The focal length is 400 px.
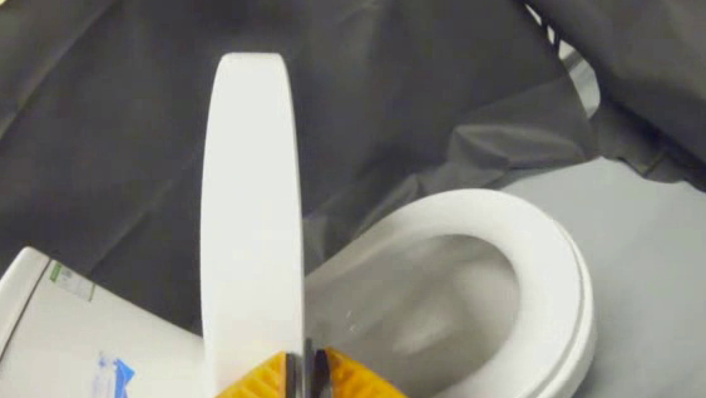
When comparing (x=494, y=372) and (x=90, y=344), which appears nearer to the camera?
(x=494, y=372)

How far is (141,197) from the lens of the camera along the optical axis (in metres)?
0.870

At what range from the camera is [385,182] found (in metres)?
1.085

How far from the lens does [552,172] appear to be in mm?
971

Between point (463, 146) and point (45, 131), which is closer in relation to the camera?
point (45, 131)

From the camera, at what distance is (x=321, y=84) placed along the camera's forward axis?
35.63 inches

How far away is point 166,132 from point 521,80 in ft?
2.839

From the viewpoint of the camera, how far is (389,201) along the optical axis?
110.3 cm

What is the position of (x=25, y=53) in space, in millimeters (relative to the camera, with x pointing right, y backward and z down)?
(-659, -569, -349)

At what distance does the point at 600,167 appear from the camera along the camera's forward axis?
0.864 m

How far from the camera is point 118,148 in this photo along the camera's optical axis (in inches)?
30.93

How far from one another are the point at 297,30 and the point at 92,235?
75.5 cm

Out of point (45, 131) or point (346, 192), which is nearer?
point (45, 131)

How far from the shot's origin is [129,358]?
41.3cm

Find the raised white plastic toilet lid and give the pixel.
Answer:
(251, 202)

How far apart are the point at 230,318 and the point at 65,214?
92.5 cm

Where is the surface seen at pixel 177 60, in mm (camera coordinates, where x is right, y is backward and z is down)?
(-362, -747, -336)

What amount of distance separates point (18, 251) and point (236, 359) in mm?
1032
